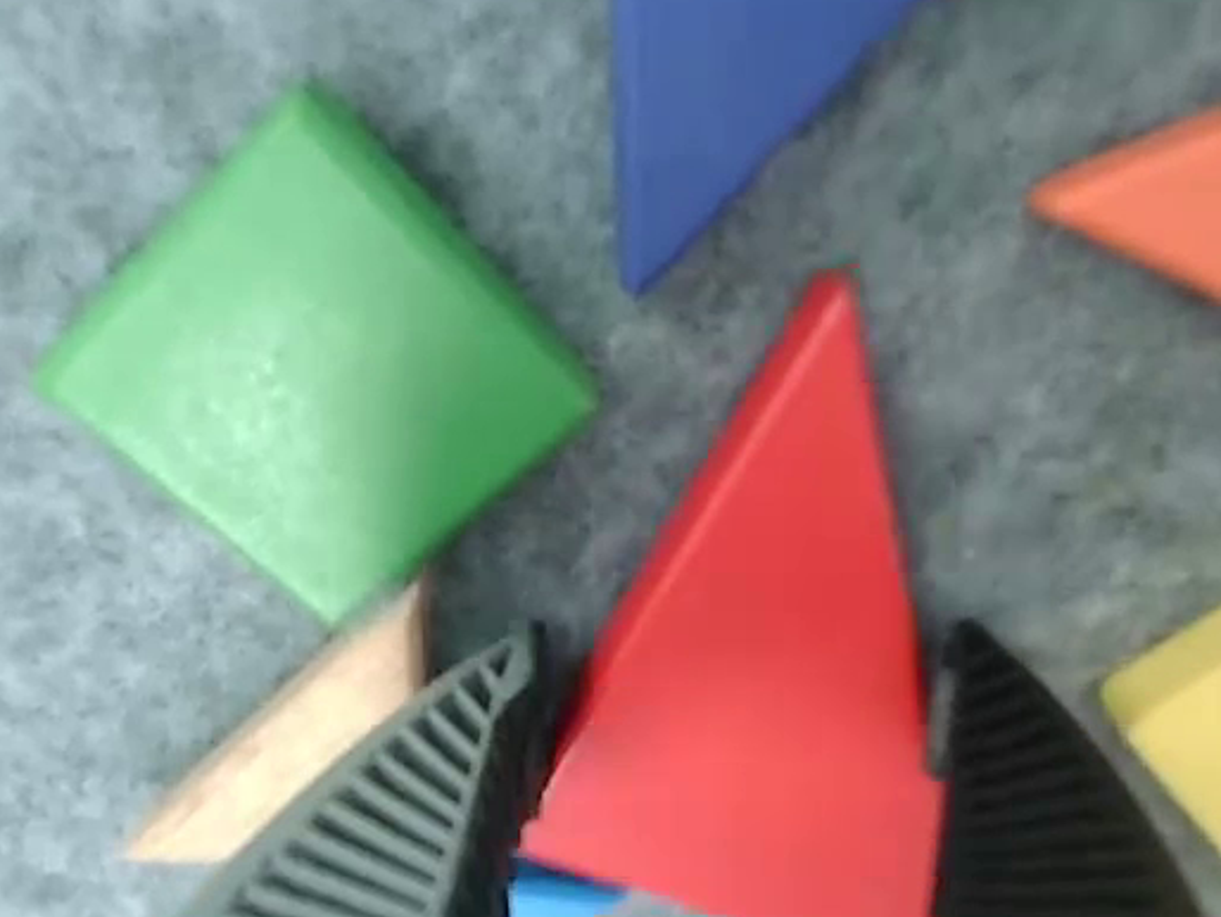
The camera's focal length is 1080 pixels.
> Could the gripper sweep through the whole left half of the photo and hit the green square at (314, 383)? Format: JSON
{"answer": "yes"}
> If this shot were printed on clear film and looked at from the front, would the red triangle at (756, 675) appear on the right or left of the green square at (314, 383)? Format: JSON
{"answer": "right"}
